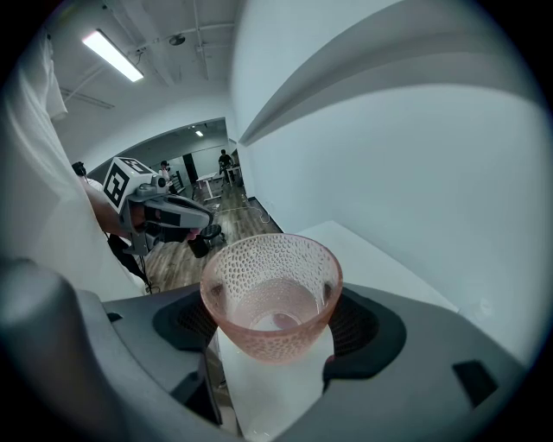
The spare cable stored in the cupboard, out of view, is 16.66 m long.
Question: Please tell me whether point 212,286 or point 173,299 is farther from the camera.
Answer: Point 212,286

Question: What is the distance between the camera and point 220,135?
Answer: 4258 millimeters

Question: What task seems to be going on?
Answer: Gripping a cup

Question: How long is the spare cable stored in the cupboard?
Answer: The spare cable is 16.66 m long.

Question: Quick one: point 254,255 or point 173,129, which is farther out from the camera?
Answer: Point 173,129

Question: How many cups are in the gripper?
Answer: There is one cup in the gripper.

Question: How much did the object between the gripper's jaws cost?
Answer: I can't tell its price from the photo.

Question: Depth of point 396,225 minus depth of the pink dimpled cup at 271,290?
Answer: 283 millimeters

